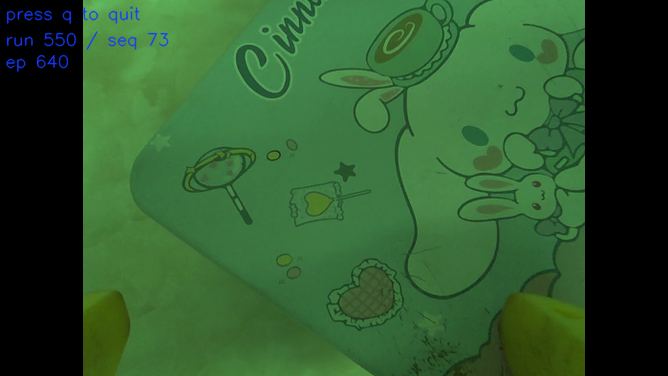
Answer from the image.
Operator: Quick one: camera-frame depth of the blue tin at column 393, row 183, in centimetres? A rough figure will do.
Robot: 11 centimetres
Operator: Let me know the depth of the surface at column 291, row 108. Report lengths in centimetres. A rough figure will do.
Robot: 11 centimetres
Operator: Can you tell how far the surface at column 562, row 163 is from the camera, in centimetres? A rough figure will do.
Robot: 11 centimetres
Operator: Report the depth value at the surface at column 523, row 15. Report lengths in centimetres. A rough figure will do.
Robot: 12 centimetres
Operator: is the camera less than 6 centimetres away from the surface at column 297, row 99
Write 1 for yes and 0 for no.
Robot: 0
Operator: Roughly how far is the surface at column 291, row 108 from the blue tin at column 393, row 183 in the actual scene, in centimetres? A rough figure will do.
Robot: 4 centimetres
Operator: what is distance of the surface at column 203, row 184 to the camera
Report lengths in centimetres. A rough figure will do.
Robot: 10 centimetres
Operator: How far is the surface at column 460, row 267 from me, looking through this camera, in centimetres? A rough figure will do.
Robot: 10 centimetres
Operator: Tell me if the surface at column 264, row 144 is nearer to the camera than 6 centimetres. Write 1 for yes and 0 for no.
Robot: 0
